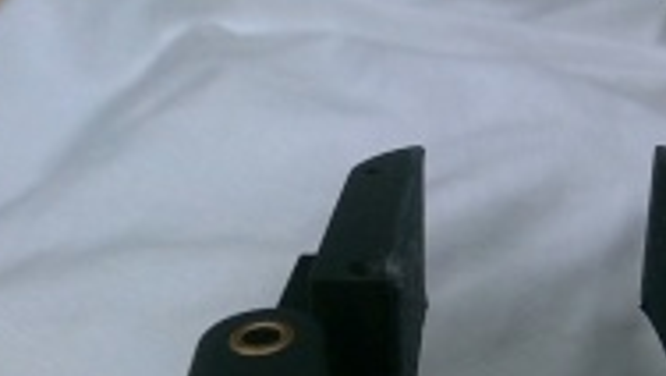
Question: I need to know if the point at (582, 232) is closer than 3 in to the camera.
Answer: no

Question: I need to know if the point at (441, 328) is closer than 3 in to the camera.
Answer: no

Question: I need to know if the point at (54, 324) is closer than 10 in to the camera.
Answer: yes

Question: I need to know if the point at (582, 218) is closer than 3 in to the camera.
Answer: no

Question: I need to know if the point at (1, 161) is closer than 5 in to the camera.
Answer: no

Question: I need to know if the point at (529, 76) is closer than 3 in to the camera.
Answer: no

